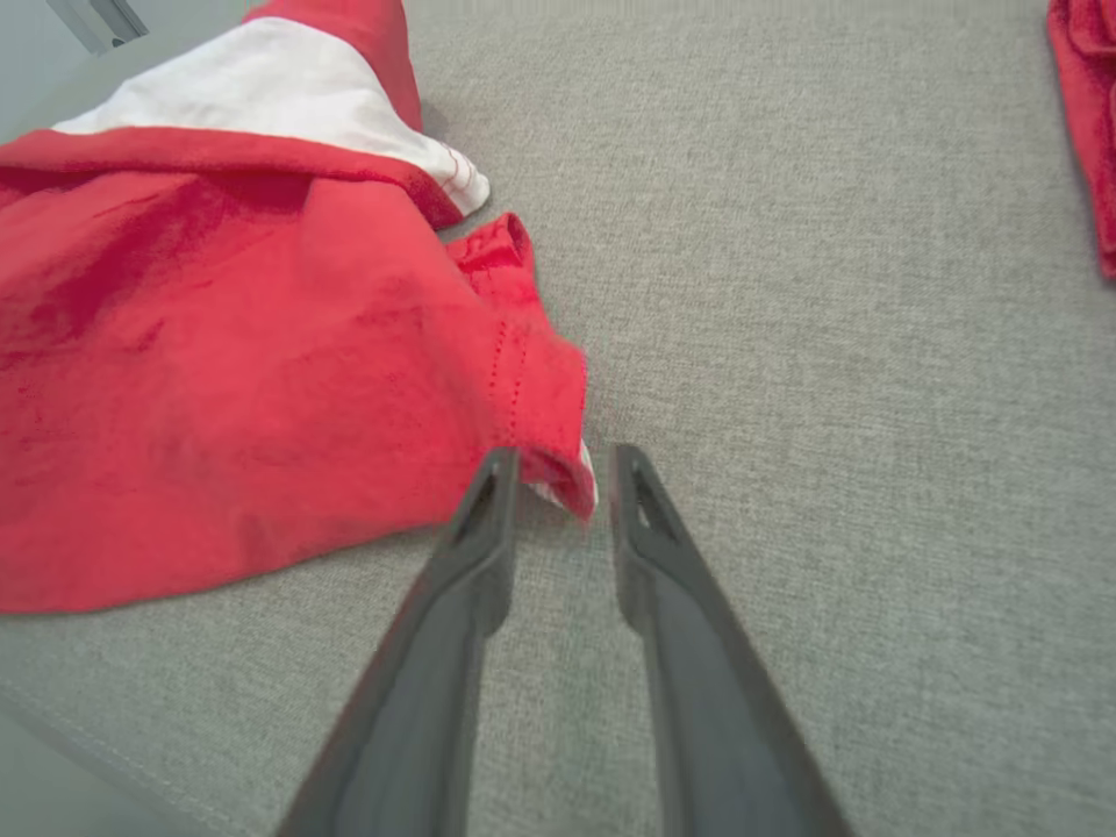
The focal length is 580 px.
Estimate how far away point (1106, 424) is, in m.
0.13
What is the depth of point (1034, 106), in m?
0.18
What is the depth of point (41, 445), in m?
0.18
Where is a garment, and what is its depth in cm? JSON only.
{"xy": [195, 376], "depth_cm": 16.6}
